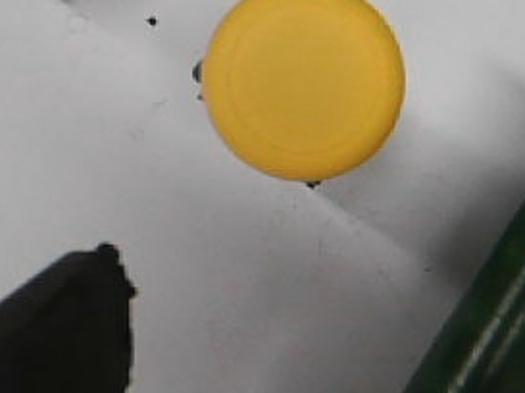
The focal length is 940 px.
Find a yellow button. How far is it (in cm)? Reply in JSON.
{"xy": [302, 66], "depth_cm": 17.6}
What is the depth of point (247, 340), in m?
0.240
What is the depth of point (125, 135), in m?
0.243
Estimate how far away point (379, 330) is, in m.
0.245
